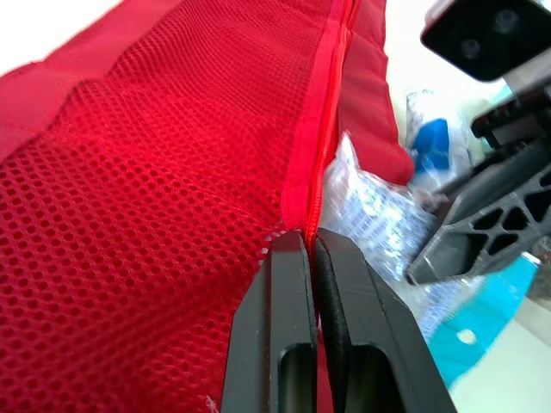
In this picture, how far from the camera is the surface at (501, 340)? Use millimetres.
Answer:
The depth is 136 millimetres.
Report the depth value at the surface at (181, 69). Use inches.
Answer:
About 6.3 inches from the camera.
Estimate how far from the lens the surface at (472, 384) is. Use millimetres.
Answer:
125 millimetres from the camera.
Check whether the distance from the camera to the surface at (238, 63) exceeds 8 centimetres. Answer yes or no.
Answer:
yes
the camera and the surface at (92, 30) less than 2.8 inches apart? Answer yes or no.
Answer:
no
